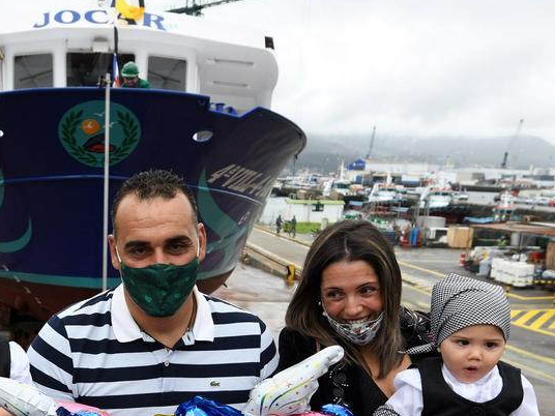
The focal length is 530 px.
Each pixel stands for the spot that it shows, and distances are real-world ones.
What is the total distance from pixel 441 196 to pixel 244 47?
57168 millimetres

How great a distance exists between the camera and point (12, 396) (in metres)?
1.25

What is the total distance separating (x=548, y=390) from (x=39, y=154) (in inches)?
296

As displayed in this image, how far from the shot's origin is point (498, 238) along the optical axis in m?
26.9

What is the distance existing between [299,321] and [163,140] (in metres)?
4.23

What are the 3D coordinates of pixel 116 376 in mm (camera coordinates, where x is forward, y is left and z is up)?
(1507, 478, -500)

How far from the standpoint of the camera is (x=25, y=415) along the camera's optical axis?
1261mm

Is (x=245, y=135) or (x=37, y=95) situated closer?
(x=37, y=95)

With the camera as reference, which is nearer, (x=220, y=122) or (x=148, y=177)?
(x=148, y=177)

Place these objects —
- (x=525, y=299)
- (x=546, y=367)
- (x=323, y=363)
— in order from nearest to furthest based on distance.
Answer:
(x=323, y=363) → (x=546, y=367) → (x=525, y=299)

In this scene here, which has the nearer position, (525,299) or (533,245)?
(525,299)

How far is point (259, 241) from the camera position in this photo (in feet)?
73.2

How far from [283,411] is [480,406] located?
2.46 feet

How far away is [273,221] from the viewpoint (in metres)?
36.0

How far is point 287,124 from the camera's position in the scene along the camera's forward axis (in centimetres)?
700

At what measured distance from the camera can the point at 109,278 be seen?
20.9 feet

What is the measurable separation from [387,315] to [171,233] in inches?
32.6

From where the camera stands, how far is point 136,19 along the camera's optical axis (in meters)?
6.23

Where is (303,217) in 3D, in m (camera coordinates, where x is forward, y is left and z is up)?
(35.91, -1.68, -0.70)

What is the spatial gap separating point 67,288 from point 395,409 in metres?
5.39

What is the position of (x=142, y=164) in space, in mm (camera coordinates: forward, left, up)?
(5853, 1515, 490)

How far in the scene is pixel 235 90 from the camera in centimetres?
866

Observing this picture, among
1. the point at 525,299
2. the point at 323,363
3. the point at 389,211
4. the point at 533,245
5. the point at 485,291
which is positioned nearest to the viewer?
the point at 323,363
